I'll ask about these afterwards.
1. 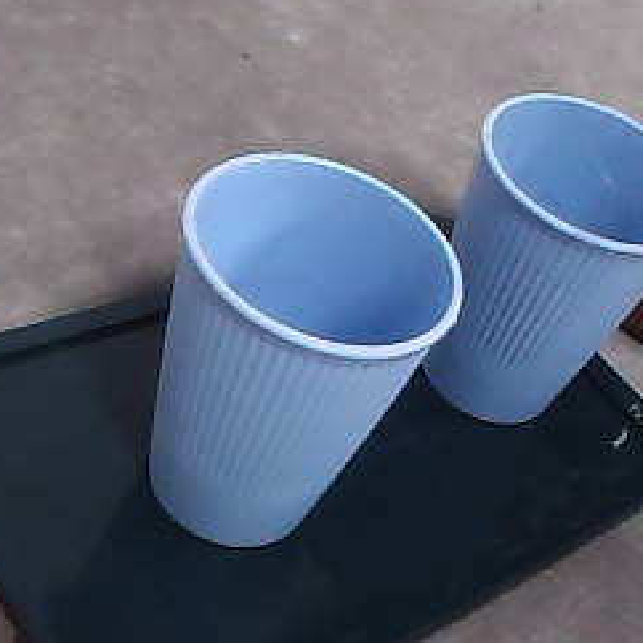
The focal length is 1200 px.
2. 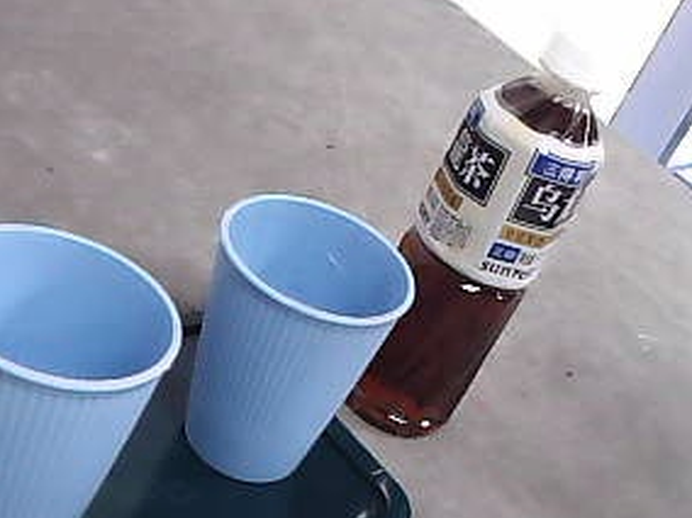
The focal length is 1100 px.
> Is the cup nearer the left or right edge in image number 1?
Right
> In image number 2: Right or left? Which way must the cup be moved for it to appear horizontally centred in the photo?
Right
